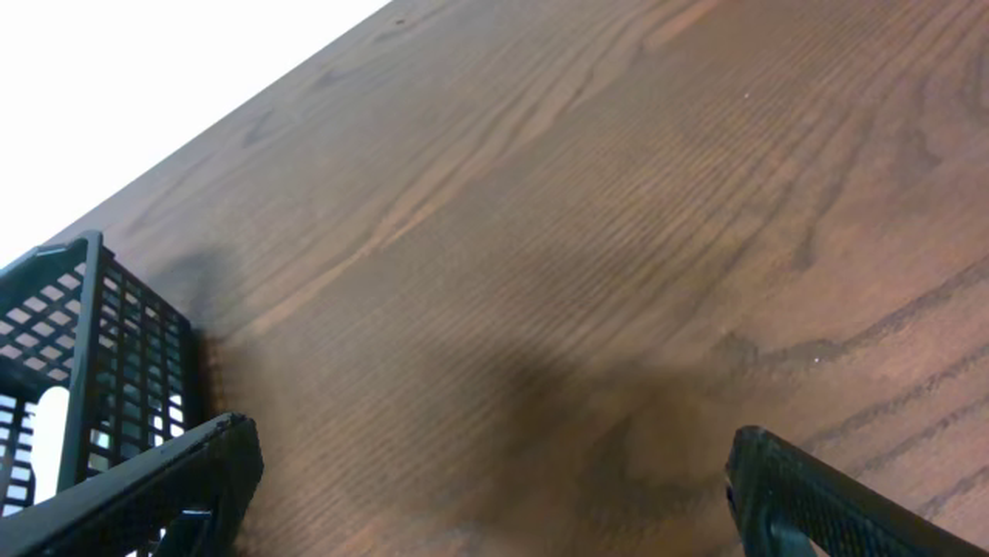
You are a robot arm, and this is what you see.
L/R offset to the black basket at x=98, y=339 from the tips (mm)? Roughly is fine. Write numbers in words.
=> One hundred ninety-two millimetres left
